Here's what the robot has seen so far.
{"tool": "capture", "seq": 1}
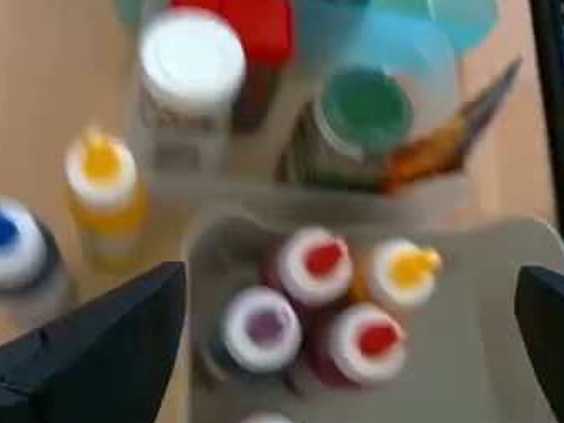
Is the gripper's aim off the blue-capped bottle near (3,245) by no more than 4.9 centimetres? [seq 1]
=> No
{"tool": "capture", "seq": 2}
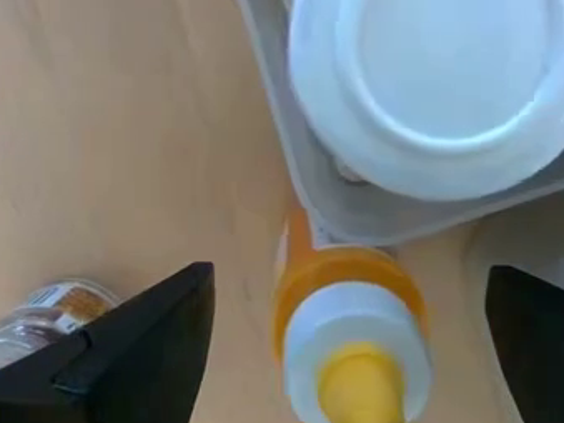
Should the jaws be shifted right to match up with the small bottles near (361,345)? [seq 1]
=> Yes
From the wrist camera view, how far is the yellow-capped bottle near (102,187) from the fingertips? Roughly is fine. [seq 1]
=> Distance is 14 centimetres.
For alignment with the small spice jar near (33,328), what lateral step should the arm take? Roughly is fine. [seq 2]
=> About 9 centimetres to the left, I think.
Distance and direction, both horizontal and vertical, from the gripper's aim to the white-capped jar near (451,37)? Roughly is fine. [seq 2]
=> 1 centimetre to the right and 5 centimetres up, then it's aligned.
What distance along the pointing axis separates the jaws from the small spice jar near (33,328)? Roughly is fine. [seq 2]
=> The small spice jar near (33,328) is 3 centimetres ahead.
